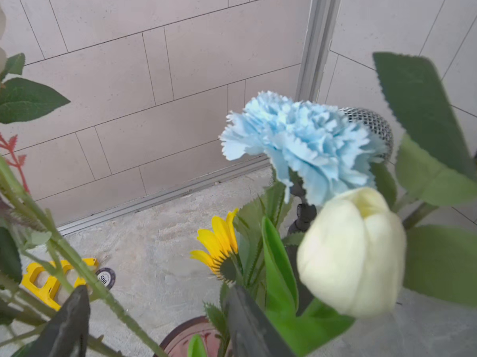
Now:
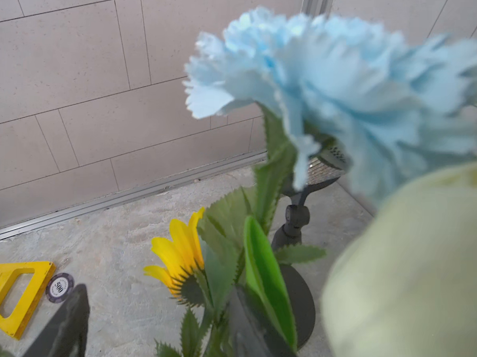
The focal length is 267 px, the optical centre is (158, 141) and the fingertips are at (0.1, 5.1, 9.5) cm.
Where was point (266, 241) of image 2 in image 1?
[277, 232]
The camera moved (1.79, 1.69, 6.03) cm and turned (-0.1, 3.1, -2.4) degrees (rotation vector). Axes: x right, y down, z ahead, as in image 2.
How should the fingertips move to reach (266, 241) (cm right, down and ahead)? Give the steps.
In image 1: (277, 232)
Lens distortion: small, but non-square pixels can throw off triangulation
Estimated depth ≈ 8.3 cm
Right of the camera ≈ 3.4 cm
Down from the camera ≈ 2.9 cm
From the fingertips = (right, down, depth) - fingertips = (3.4, 2.9, 8.3) - (0.1, 5.1, 9.5) = (3.3, -2.2, -1.2) cm
Between the fingers? no
